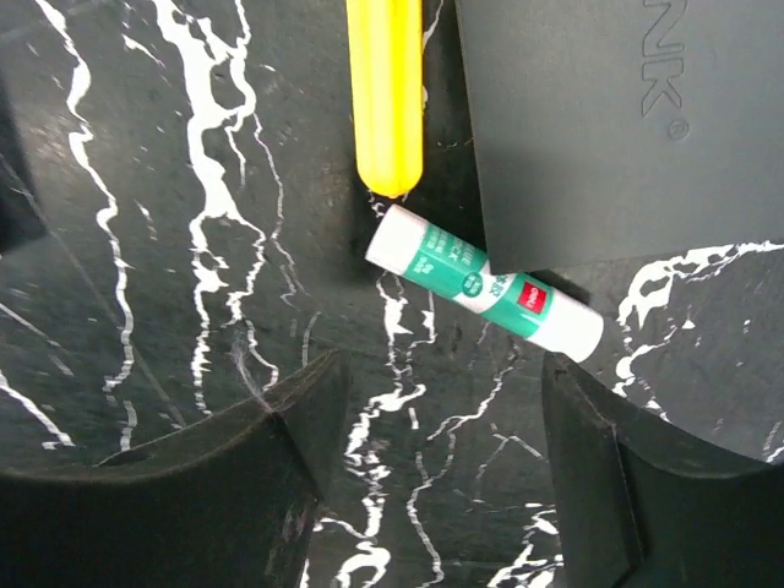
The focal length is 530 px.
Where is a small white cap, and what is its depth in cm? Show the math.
Position in the image: (398, 235)
Edge pixels: (383, 267), (410, 212)
Apparent span = sqrt((410 - 383)**2 + (267 - 212)**2) = 61 px
True span ~ 1.9 cm
Distance from the camera = focal length * true span / apparent span = 530 * 1.9 / 61 = 16.5 cm
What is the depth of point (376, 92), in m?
0.141
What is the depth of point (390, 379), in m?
0.208
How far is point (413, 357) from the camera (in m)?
0.203
